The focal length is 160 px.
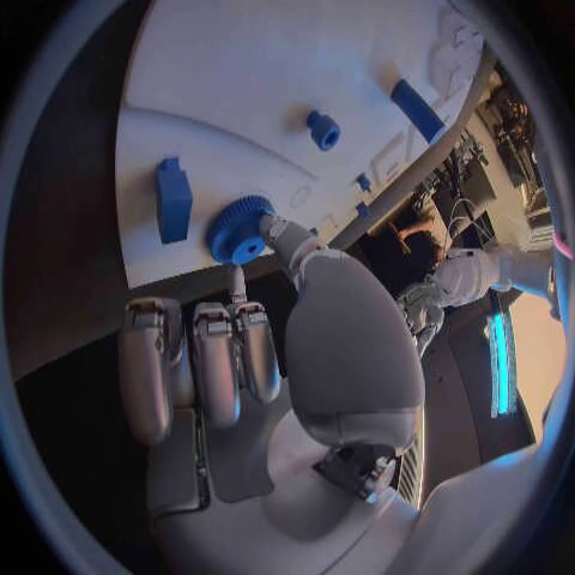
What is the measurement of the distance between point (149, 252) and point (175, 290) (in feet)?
0.250

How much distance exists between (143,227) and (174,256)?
40 mm

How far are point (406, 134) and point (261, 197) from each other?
0.643 ft

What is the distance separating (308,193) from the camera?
151 millimetres

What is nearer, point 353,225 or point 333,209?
point 333,209

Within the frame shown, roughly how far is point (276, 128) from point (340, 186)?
14.0 cm

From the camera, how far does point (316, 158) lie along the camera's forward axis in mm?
97

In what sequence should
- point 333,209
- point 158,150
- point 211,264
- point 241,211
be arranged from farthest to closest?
1. point 333,209
2. point 211,264
3. point 241,211
4. point 158,150

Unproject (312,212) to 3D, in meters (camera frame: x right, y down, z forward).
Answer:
(0.036, -0.076, 0.193)

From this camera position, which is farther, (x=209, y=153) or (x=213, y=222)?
(x=213, y=222)

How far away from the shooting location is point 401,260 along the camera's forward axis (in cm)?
212.7

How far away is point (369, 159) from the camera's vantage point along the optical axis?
0.152 m

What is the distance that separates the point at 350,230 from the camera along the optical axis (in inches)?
16.62

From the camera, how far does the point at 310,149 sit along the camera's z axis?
0.086m

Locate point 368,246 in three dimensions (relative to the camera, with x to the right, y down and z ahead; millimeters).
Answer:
(1425, -563, 2455)

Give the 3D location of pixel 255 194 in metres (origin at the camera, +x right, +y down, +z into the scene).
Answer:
(-0.020, -0.055, 0.111)

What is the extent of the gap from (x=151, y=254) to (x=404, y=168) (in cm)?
38.5

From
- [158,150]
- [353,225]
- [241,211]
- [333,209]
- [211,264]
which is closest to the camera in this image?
[158,150]

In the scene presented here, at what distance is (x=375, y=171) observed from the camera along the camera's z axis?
0.178 metres

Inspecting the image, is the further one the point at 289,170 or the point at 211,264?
the point at 211,264

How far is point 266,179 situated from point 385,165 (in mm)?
177

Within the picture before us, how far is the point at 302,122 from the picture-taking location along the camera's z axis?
66 mm

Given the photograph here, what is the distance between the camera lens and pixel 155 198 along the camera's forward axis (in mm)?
63
